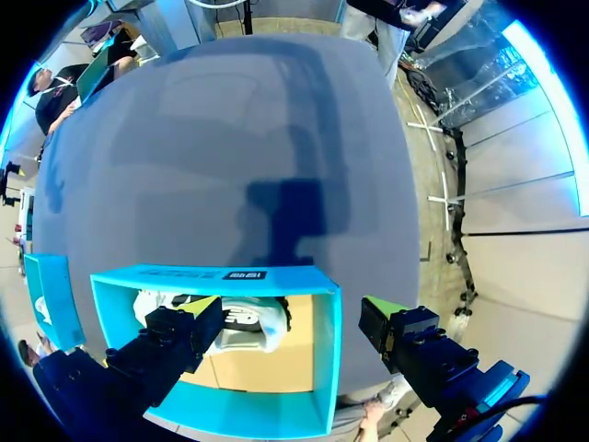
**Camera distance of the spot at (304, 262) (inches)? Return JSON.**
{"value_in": 13.1}

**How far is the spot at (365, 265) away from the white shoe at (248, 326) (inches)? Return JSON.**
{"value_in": 9.1}

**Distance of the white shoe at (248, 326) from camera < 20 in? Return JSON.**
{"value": true}

